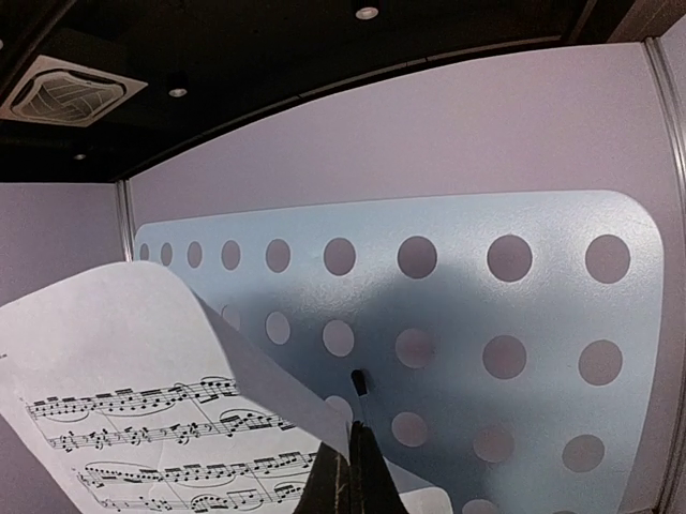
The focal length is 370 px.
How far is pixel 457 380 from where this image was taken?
0.154 m

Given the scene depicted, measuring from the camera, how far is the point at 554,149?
481 mm

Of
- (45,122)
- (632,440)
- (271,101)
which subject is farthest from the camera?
(271,101)

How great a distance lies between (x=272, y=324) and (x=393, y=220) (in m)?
0.097

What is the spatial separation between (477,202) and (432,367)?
77 millimetres

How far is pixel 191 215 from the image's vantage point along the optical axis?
0.747 metres

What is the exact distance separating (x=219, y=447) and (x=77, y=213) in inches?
32.71

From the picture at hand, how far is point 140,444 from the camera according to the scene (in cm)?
12.7

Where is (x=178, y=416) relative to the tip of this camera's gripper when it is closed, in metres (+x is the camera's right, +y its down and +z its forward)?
(-0.067, 0.011, 0.031)

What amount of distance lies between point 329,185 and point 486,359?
19.77 inches

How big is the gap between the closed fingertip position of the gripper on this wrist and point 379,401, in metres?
0.085

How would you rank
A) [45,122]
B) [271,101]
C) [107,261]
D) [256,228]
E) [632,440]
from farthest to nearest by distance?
[271,101]
[45,122]
[107,261]
[256,228]
[632,440]

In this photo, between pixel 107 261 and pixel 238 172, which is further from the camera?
pixel 107 261

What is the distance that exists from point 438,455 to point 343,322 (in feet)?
0.276

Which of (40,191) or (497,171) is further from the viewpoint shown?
(40,191)

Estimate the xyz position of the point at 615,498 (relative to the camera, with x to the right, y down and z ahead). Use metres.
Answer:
(0.124, 0.111, 0.109)

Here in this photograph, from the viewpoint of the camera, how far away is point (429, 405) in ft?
0.527

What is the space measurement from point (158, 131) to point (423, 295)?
13.156 feet

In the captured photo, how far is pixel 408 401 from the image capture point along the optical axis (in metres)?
0.166

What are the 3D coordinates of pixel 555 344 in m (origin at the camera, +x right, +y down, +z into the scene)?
(0.087, 0.037, 0.131)

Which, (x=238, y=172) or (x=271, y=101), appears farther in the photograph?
(x=271, y=101)

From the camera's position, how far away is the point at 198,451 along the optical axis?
5.07 inches

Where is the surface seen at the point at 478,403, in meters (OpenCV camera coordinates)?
(0.060, 0.067, 0.148)

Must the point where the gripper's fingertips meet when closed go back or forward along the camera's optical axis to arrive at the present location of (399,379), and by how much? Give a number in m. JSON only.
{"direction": "forward", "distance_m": 0.076}

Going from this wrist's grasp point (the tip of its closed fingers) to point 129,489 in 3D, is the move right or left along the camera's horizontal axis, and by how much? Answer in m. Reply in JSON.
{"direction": "left", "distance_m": 0.108}

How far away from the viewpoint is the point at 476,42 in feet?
8.272

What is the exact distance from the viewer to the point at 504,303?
0.143 metres
